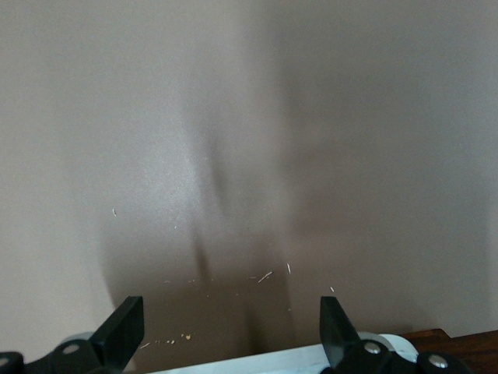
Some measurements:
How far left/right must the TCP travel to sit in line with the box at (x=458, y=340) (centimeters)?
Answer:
20.9 centimeters to the right
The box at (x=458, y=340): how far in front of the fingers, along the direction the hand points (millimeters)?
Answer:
115 millimeters
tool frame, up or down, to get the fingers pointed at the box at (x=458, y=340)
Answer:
down
